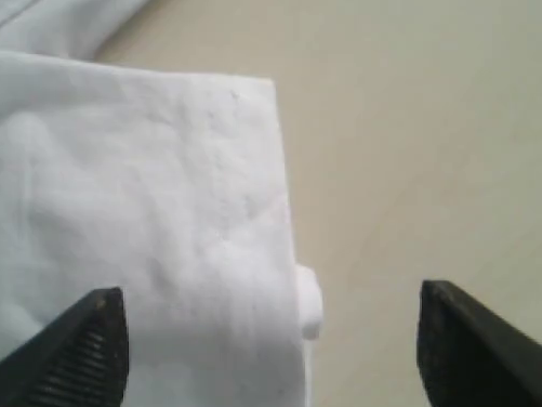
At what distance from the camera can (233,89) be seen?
15.3cm

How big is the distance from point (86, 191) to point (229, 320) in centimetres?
5.6

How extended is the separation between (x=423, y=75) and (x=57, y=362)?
0.125 meters

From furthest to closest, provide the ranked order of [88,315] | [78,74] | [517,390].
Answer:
[78,74] → [88,315] → [517,390]

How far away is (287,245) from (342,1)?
73mm

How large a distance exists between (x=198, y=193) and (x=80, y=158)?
0.035 m

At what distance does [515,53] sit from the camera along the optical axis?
0.160 meters

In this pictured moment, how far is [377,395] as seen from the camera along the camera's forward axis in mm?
190

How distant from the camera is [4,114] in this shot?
5.81 inches

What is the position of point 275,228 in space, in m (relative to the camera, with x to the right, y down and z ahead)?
(0.001, 0.008, 0.162)

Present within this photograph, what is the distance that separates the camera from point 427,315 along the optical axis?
4.50 inches

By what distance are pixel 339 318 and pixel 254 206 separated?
0.166 feet

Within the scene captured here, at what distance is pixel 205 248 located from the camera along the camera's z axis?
15.6 centimetres

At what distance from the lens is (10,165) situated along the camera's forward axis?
0.493 feet

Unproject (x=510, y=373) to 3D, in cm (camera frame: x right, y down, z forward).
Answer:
(3.5, 2.5, 8.1)

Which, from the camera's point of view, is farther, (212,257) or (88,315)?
(212,257)

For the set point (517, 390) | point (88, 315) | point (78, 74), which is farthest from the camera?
point (78, 74)

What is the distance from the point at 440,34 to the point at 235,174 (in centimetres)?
7.3

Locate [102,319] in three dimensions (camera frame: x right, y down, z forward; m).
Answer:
(-0.032, 0.022, 0.104)

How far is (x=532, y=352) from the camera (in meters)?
0.087

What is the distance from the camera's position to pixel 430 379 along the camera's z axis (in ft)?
0.376

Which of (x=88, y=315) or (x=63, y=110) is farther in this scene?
(x=63, y=110)

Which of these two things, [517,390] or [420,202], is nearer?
[517,390]
